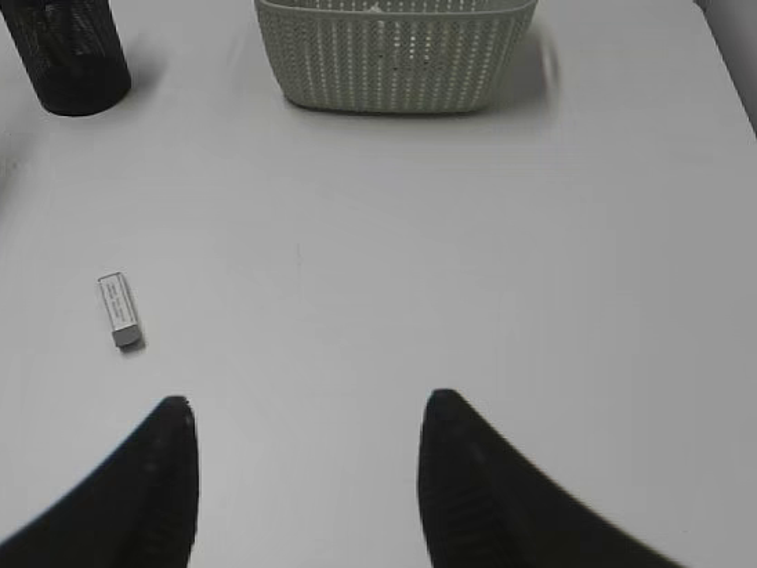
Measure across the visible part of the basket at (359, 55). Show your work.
Actual span ≈ 16.8 cm
Edges: (268, 56), (510, 56)
Span in pixels = 510 − 268 = 242 px
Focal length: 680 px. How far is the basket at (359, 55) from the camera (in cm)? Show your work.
Distance = focal length × actual span / span in pixels = 680 × 16.8 / 242 = 47.2 cm
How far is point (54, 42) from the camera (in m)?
0.485
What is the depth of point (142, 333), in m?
0.394
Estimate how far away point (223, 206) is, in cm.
45.6
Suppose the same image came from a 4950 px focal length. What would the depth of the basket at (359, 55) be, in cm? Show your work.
Distance = focal length × actual span / span in pixels = 4950 × 16.8 / 242 = 343.6 cm
